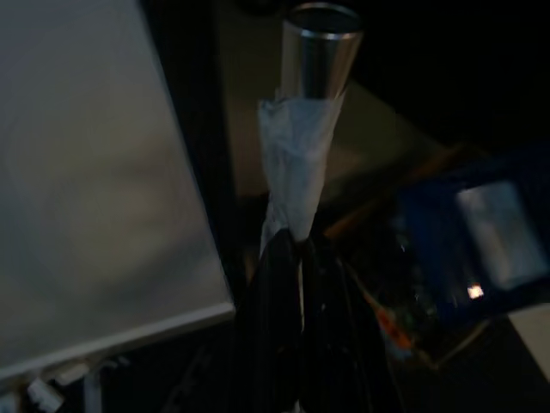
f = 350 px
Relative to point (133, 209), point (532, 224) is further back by 26.6 cm.
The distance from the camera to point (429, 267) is 56.6 cm.
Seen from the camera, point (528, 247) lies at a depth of 57.8 cm.
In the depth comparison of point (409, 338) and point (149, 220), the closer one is point (149, 220).
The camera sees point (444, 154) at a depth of 80.0 cm.
